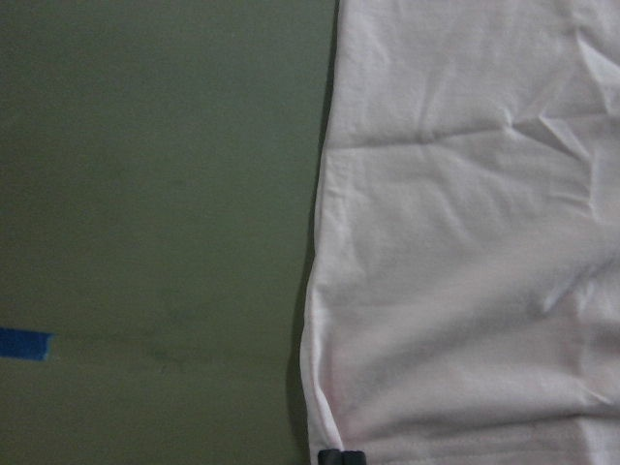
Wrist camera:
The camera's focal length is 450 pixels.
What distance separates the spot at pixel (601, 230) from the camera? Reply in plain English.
About 6.8 inches.
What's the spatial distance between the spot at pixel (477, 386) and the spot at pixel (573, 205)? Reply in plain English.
Straight line: 3.1 inches.
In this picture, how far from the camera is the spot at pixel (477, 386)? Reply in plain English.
The depth is 6.5 inches.
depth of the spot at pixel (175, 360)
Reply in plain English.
Estimated at 6.4 inches.
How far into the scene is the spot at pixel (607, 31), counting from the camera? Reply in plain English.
I'd say 6.9 inches.
